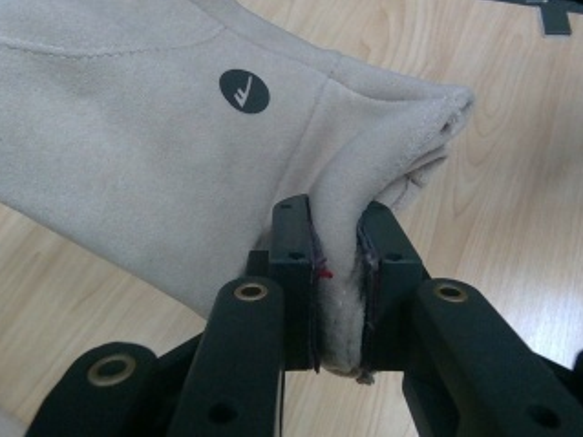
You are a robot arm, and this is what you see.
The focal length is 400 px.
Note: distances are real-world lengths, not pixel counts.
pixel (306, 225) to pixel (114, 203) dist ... 0.060 m.
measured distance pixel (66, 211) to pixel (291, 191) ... 0.068 m.
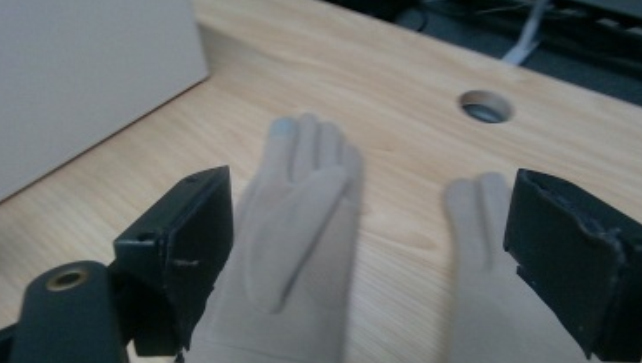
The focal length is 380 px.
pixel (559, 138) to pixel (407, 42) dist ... 0.191 m.
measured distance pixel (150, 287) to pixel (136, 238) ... 0.009 m.
